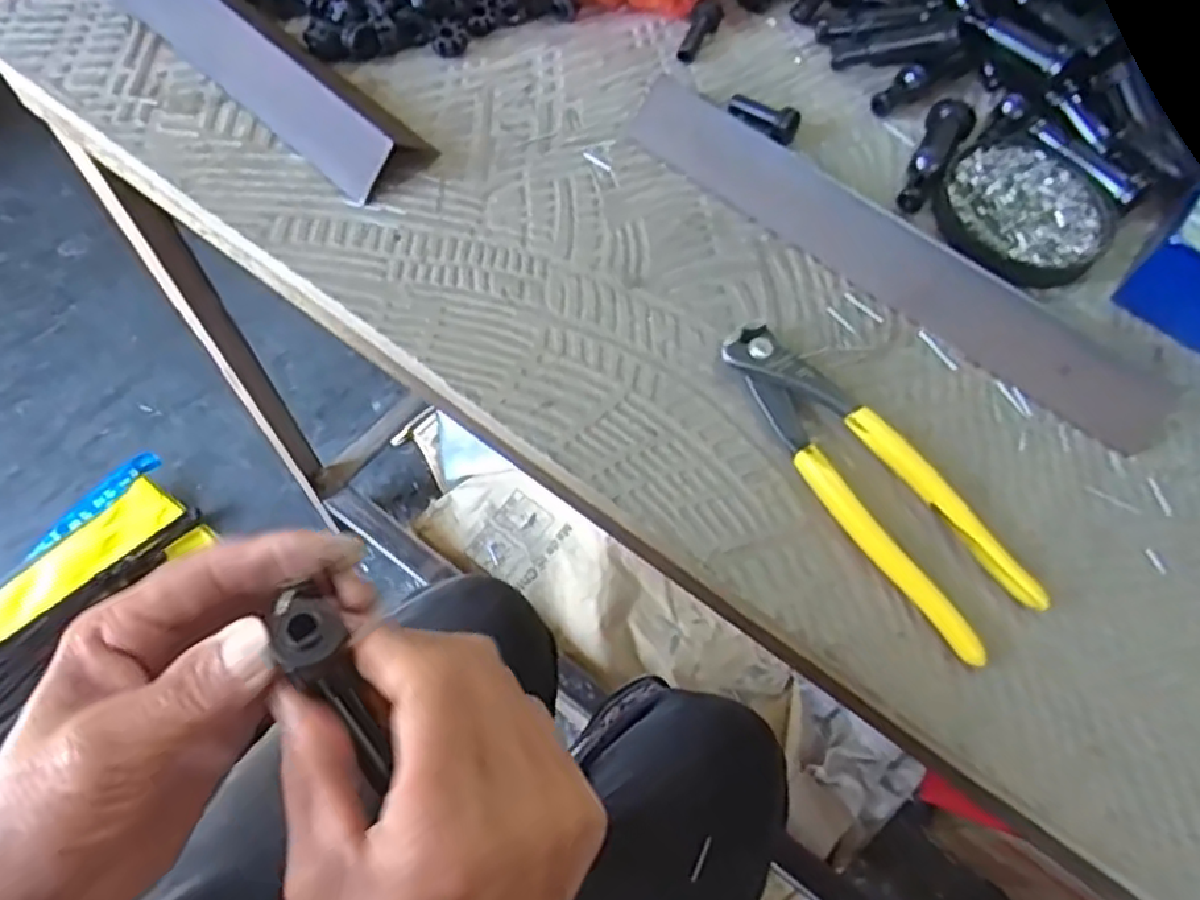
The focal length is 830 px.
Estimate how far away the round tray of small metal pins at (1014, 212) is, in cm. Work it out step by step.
Edge pixels: (952, 162), (1099, 258)
Actual size across the view ≈ 8.9 cm
Apparent size = √((1099 - 952)² + (258 - 162)²) = 176 px
Depth = focal length × actual size / apparent size = 830 × 8.9 / 176 = 42.0 cm
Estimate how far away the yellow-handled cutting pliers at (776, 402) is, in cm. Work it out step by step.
Edge pixels: (722, 357), (982, 641)
Actual size across the view ≈ 16.2 cm
Apparent size = √((982 - 722)² + (641 - 357)²) = 385 px
Depth = focal length × actual size / apparent size = 830 × 16.2 / 385 = 34.9 cm
